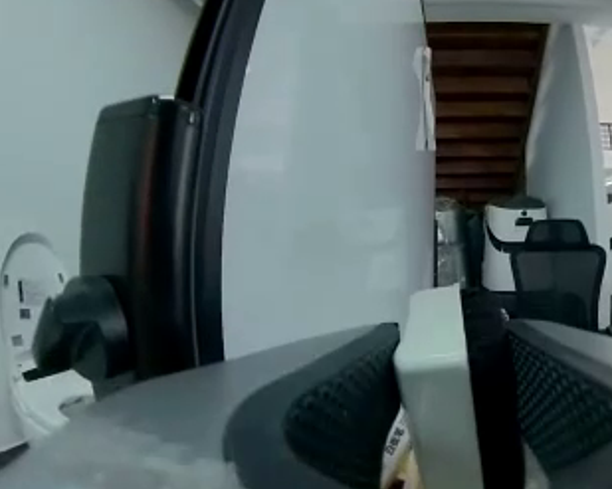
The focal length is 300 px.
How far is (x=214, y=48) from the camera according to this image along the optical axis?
0.093 m

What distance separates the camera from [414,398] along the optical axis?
0.086 metres

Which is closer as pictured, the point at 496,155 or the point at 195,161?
the point at 195,161

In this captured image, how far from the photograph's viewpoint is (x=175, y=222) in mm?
90

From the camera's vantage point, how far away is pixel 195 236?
0.097 m

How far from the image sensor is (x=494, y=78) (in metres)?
1.961

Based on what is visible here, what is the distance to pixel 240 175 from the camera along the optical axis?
0.398 feet

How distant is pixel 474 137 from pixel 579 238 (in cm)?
184.4

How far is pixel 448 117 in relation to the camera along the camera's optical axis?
2.466 meters

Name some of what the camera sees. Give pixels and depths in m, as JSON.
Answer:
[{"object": "eraser", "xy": [464, 420], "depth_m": 0.081}]

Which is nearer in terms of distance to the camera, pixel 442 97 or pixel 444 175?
pixel 442 97

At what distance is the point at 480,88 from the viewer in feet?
6.670

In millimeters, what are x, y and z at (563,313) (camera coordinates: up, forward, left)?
(-442, 1165, -1236)

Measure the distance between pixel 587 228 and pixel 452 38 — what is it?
1.816 m

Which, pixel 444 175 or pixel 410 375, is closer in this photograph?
pixel 410 375

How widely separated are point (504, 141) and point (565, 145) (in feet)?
3.237

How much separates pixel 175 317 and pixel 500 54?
2.720 metres

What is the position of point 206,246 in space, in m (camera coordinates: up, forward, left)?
(-0.001, 0.103, 0.031)
